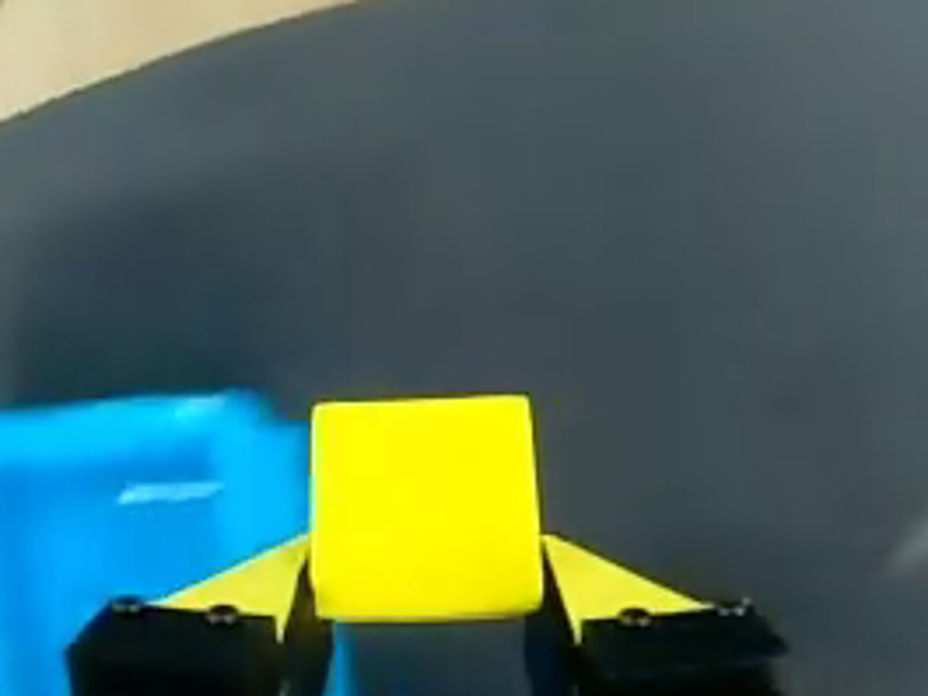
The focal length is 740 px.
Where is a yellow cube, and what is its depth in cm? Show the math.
Position in the image: (428, 494)
Edge pixels: (314, 515), (538, 505)
Size in the image = sqrt((538 - 314)**2 + (515 - 505)**2) = 224 px
True size ~ 3.2 cm
Distance = focal length * true size / size in the image = 740 * 3.2 / 224 = 10.6 cm
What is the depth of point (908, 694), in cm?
19.3
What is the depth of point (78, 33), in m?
1.273
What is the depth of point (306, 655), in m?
0.095
